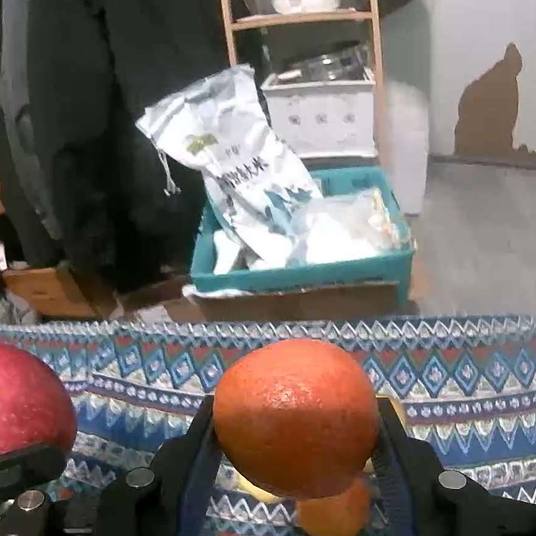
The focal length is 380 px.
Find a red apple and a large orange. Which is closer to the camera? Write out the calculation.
Red apple: at (13, 405), depth ~ 11.9 cm
Large orange: at (296, 416), depth ~ 8.3 cm
Compare the depths: 8.3 < 11.9
Closer to the camera: large orange
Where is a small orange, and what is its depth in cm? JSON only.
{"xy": [336, 518], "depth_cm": 26.5}
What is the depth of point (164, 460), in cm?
8.3
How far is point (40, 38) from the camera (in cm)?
40.1
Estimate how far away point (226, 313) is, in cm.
62.3
